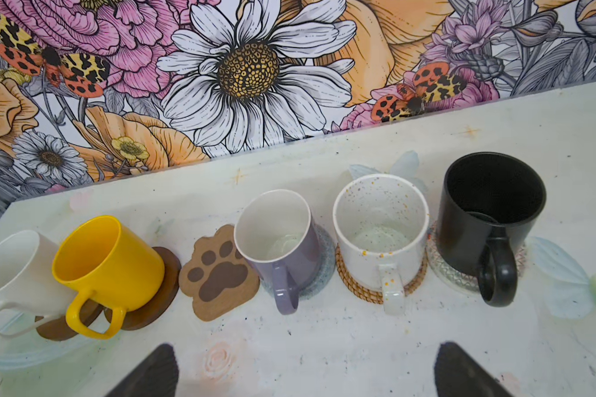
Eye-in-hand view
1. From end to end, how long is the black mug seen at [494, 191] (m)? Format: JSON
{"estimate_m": 0.120}
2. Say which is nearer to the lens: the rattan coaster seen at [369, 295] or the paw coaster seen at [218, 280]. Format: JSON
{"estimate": "rattan coaster"}
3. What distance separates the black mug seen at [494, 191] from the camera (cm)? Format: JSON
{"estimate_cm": 31.2}
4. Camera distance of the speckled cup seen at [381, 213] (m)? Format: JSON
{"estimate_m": 0.355}
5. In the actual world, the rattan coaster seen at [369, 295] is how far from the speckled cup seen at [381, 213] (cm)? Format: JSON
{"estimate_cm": 8.8}
